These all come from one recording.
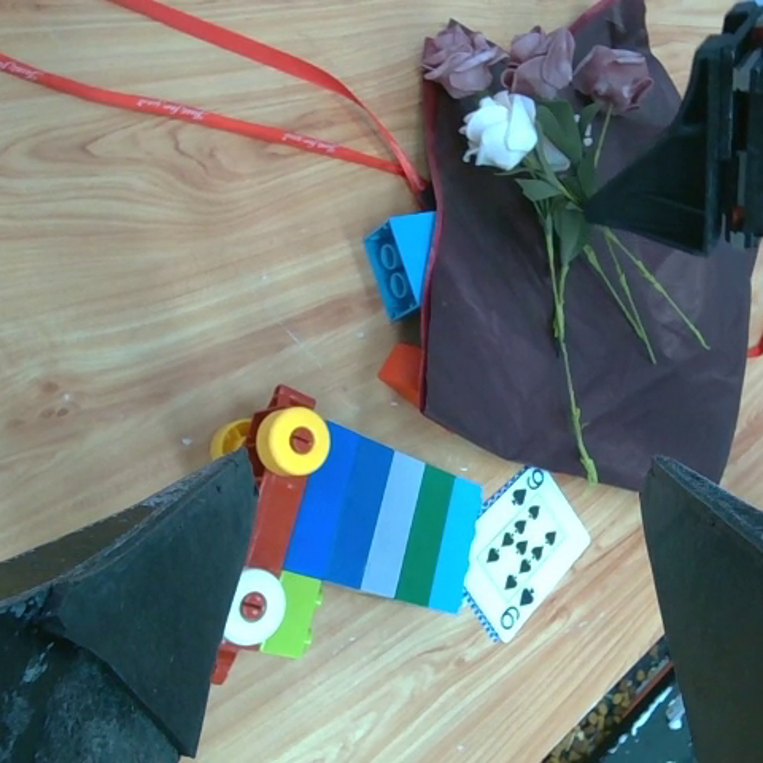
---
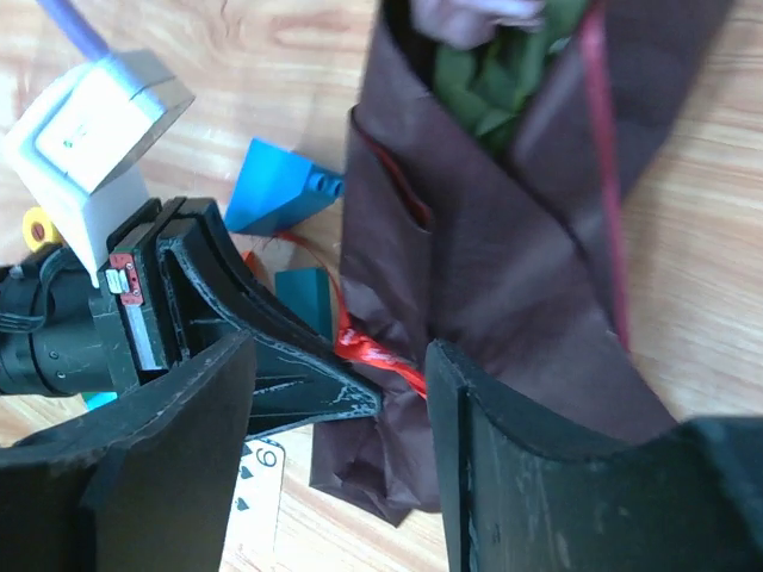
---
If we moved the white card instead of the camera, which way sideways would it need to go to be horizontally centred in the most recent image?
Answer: right
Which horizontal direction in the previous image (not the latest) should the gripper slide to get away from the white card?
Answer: left
